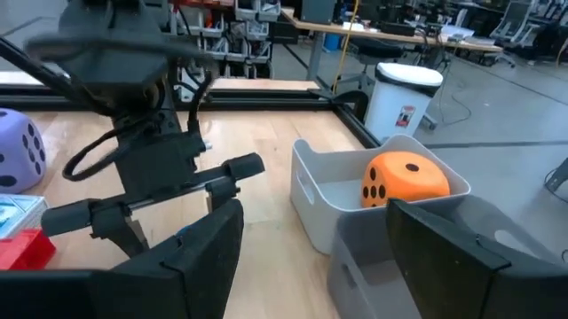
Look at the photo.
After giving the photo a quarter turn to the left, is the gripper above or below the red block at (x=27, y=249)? above
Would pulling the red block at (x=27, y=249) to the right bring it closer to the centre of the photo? yes
